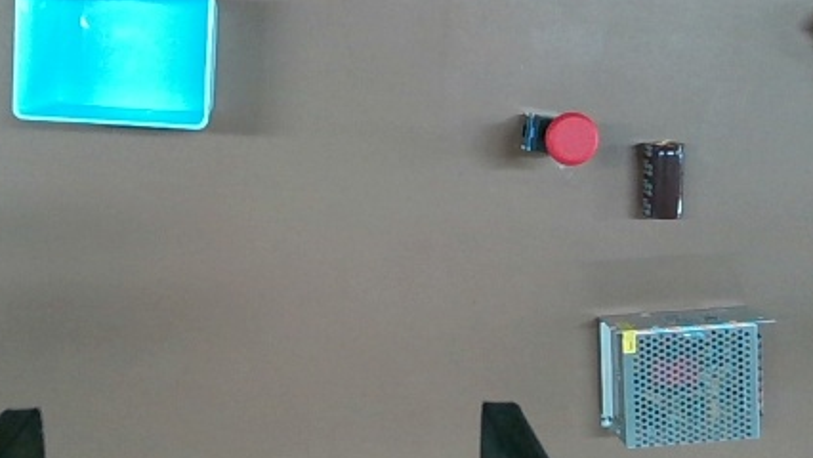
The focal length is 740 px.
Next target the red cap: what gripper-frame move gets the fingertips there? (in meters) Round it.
0.20m to the right, 0.04m up and 0.37m forward to reach the red cap.
